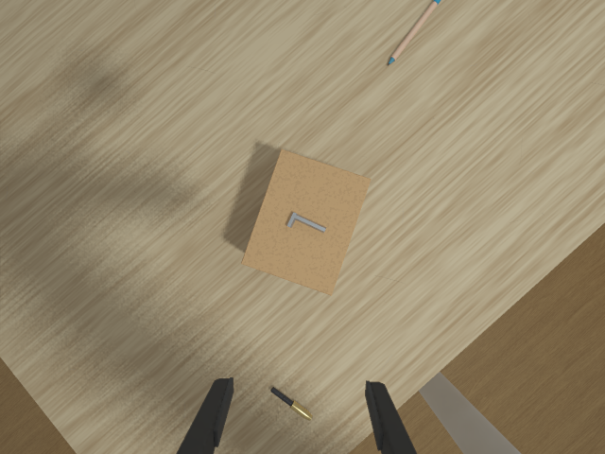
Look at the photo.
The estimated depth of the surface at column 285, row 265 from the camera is 32.5 cm.
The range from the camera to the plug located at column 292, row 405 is 39.0 cm.
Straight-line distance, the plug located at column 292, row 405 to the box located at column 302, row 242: 20.6 cm.
